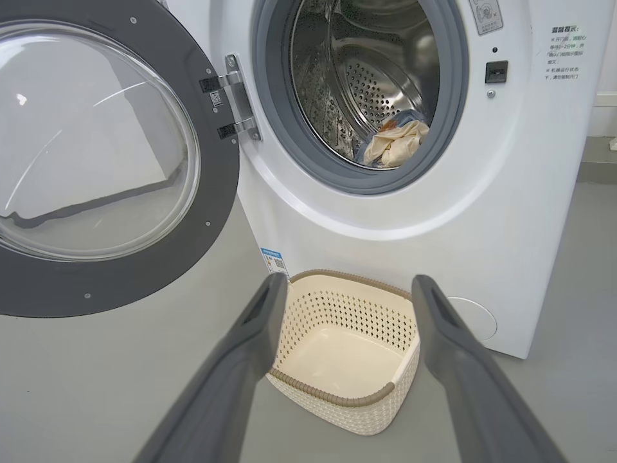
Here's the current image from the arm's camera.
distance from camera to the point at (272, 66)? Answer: about 48.2 centimetres
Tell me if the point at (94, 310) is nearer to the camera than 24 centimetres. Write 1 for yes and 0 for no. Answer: 0
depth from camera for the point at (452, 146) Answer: about 37.5 centimetres
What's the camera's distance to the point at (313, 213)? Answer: about 57.5 centimetres
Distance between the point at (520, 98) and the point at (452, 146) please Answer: about 9.0 centimetres
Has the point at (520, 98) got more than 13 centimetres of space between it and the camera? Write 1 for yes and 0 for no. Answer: 1
